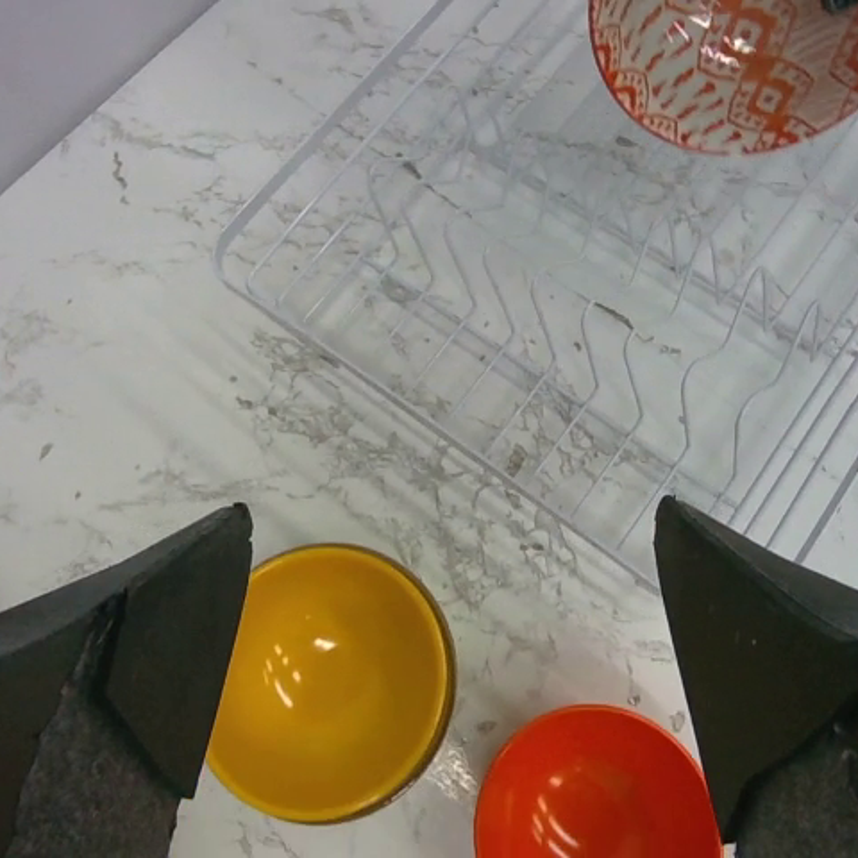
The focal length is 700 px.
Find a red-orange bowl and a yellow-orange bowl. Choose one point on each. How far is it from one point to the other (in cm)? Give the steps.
Red-orange bowl: at (594, 782), depth ≈ 34.7 cm
Yellow-orange bowl: at (335, 706), depth ≈ 32.6 cm
Gap in the image plane ≈ 13.4 cm
Depth gap = 34.7 - 32.6 = 2.1 cm
Straight-line distance = √(gap in the image plane² + depth gap²) = √(13.4² + 2.1²) = 13.6 cm
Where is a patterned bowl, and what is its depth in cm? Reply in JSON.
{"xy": [721, 75], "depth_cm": 28.3}
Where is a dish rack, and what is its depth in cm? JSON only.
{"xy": [630, 320], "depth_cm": 44.1}
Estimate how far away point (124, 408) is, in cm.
44.3
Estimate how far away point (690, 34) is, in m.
0.278
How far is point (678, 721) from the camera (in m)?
0.379
